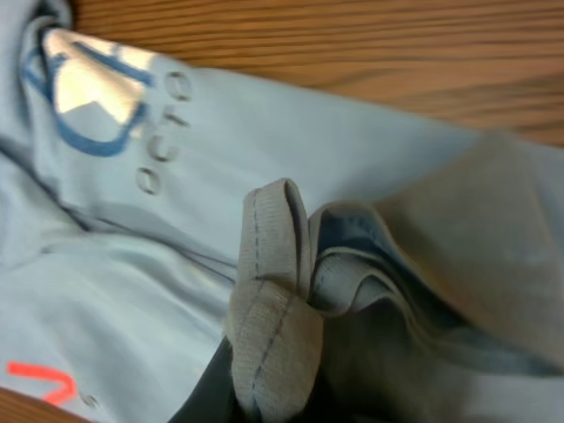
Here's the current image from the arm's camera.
Which one is farther, camera-wise: the surface at (x=531, y=284) or the surface at (x=78, y=89)?
The surface at (x=78, y=89).
The surface at (x=22, y=133) and the surface at (x=225, y=384): which of them is farther from the lens?
The surface at (x=22, y=133).
quick q: the surface at (x=408, y=232) under 23 centimetres from the cam? Return a boolean.
True
From this vantage point, how far off is the surface at (x=246, y=29)? Roughly is fine. Spell it out.
Nineteen centimetres.
Find the distance between the surface at (x=525, y=99) and the camera. Roughly is fine. Spell it out.
Fifteen centimetres.
